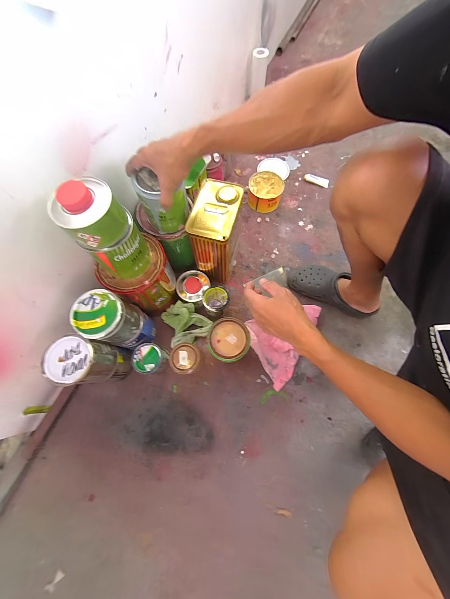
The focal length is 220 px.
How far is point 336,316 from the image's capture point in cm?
68.4

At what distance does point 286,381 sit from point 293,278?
1.014 ft

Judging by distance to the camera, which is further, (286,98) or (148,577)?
(148,577)

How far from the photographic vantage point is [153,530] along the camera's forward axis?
52.8 centimetres

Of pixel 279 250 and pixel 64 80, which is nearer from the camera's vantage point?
pixel 64 80

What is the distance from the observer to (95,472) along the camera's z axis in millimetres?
565

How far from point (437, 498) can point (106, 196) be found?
639 mm

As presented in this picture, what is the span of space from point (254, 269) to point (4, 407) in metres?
0.713

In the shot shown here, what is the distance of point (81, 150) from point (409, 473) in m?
0.764

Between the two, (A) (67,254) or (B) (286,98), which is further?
(A) (67,254)

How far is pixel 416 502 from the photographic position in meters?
0.298

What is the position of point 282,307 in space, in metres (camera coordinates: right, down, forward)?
(0.098, 0.013, 0.374)

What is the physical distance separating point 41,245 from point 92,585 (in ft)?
2.472

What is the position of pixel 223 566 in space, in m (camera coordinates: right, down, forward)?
(-0.004, 0.615, 0.507)

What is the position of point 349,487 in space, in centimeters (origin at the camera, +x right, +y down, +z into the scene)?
(31.5, 47.5, 55.6)

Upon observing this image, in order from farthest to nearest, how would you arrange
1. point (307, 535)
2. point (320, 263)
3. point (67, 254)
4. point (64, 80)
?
point (320, 263)
point (307, 535)
point (67, 254)
point (64, 80)

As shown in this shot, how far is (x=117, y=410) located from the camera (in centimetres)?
60.6

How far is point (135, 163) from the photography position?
435 mm

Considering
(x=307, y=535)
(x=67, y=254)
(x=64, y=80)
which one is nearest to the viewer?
(x=64, y=80)

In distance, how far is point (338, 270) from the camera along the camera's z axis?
746 millimetres

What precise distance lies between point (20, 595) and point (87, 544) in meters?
0.161

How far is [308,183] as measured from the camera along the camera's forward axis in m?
0.855

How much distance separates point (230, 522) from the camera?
0.533m
